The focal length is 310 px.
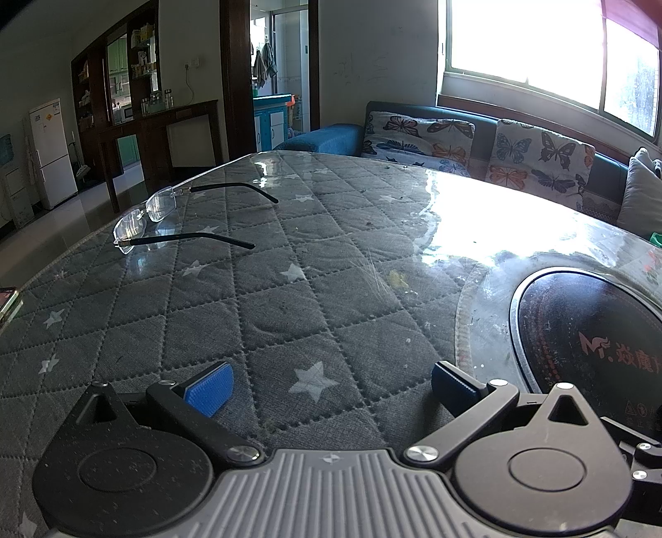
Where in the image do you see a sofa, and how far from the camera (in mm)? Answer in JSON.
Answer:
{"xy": [476, 136], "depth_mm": 1407}

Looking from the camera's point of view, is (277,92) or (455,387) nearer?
(455,387)

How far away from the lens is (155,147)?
237.1cm

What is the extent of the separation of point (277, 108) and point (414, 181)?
3.21 meters

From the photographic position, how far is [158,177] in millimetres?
2585

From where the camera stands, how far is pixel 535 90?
1.65 m

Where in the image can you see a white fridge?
(51,154)

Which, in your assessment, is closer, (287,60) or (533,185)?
(533,185)

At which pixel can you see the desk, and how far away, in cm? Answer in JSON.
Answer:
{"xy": [256, 289], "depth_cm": 21.6}

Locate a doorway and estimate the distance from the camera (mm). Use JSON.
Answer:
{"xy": [281, 75], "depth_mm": 3281}

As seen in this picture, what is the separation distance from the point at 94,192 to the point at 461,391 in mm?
4273

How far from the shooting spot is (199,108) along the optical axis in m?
2.04

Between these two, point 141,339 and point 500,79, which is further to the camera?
point 500,79

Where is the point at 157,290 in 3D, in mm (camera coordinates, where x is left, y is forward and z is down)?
(138, 215, 0)

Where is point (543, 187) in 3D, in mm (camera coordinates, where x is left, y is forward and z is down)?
(-1114, 1275, -545)

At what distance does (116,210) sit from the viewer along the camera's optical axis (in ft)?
7.26

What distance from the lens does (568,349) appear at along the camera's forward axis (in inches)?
6.64

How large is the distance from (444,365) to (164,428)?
0.383 feet

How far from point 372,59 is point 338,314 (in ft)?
6.44

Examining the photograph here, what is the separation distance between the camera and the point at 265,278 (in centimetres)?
22.6

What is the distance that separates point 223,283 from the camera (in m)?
0.22
